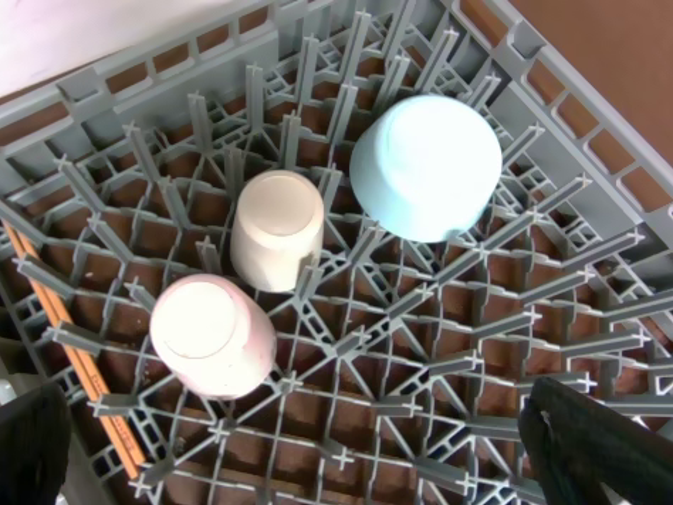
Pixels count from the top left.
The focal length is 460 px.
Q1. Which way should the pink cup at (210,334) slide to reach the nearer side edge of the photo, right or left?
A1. left

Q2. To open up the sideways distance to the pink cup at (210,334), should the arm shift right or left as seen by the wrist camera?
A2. right

